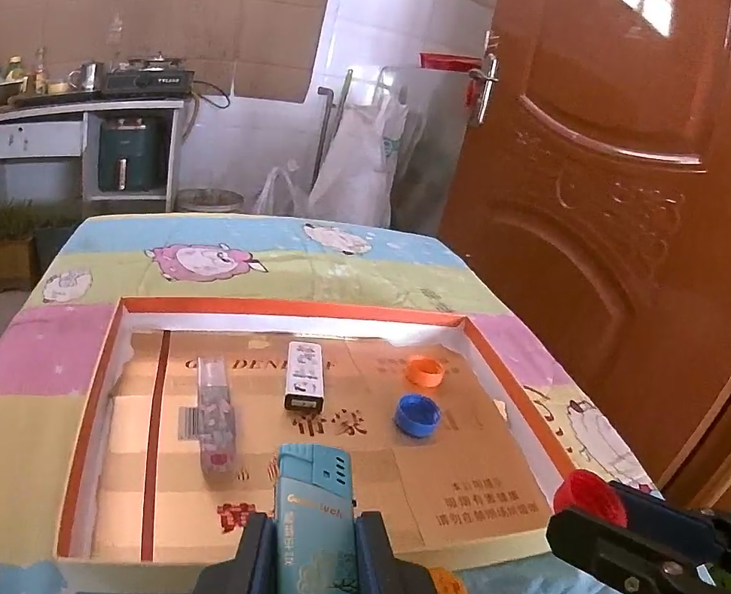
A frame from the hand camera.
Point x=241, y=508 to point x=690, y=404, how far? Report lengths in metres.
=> 0.612 meters
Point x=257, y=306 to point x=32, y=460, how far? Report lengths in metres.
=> 0.206 meters
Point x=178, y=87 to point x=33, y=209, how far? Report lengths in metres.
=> 0.825 meters
